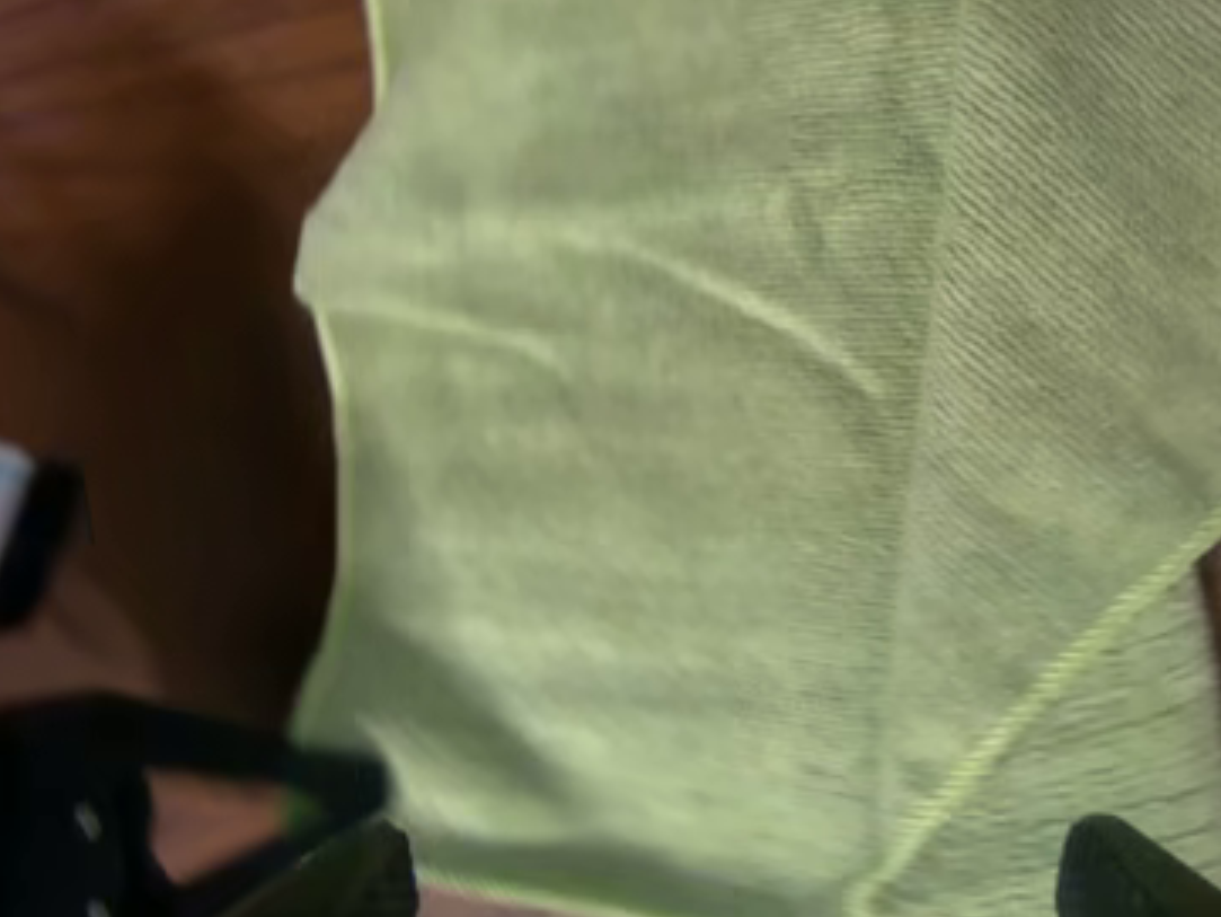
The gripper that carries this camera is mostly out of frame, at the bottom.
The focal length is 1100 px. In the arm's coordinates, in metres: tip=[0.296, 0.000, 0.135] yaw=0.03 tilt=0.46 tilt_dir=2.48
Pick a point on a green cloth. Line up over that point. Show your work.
Green cloth: pixel (894, 221)
Where the gripper would land: (962, 599)
Offset right in the picture ≈ -0.019 m
Offset up in the picture ≈ 0.074 m
Picture right, in the arm's axes = (cos(yaw), sin(yaw)) = (cos(0.03), sin(0.03)) = (1.000, 0.030)
Picture up, in the arm's axes = (-sin(yaw), cos(yaw)) = (-0.030, 1.000)
Move = offset right × picture right + offset up × picture up = -0.019 × (1.000, 0.030) + 0.074 × (-0.030, 1.000) = (-0.021, 0.073) m
Goal = tip + move = (0.296, 0.000) + (-0.021, 0.073) = (0.275, 0.073) m
Distance to move = √((-0.021)² + 0.073²) = 0.076 m
Lined up before moving (within 0.02 m)? 0.076 ≥ 0.02, so no
